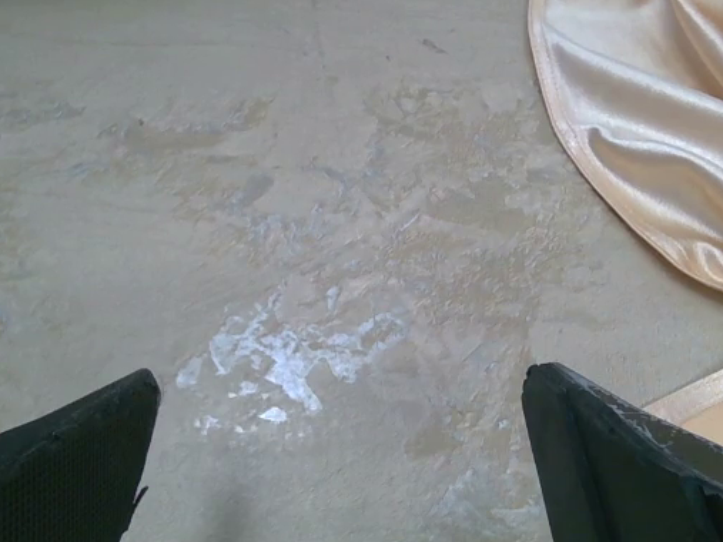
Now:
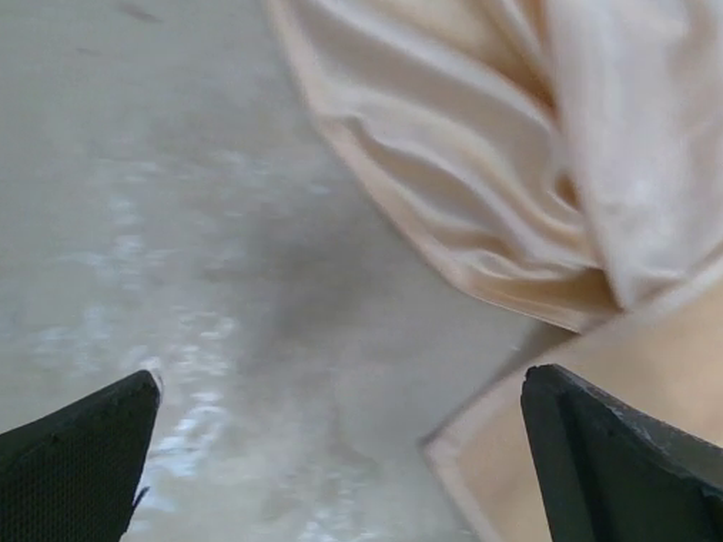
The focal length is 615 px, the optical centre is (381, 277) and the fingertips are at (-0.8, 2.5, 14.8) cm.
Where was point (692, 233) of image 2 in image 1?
out of view
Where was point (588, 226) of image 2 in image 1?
out of view
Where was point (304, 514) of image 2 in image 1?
[462, 460]
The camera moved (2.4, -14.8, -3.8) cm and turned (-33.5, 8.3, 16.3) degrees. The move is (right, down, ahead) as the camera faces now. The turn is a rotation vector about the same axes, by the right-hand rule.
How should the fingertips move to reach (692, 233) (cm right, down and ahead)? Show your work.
Match in image 1: out of view, so can't triangulate
Estimated depth: about 19.4 cm
Right of the camera = (x - centre x) * depth / focal length = (692 - 381) * 19.4 / 615 = 9.8 cm
Down from the camera = (y - centre y) * depth / focal length = (233 - 277) * 19.4 / 615 = -1.4 cm
From the fingertips = (right, down, depth) - fingertips = (9.8, -1.4, 19.4) - (-0.8, 2.5, 14.8) = (10.6, -3.9, 4.6) cm
Between the fingers? no
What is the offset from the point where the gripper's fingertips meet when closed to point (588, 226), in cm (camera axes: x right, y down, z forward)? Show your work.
Match in image 1: out of view, so can't triangulate
Estimated depth: about 20.4 cm
Right of the camera = (x - centre x) * depth / focal length = (588 - 381) * 20.4 / 615 = 6.9 cm
Down from the camera = (y - centre y) * depth / focal length = (226 - 277) * 20.4 / 615 = -1.7 cm
From the fingertips = (right, down, depth) - fingertips = (6.9, -1.7, 20.4) - (-0.8, 2.5, 14.8) = (7.7, -4.2, 5.6) cm
Between the fingers? no
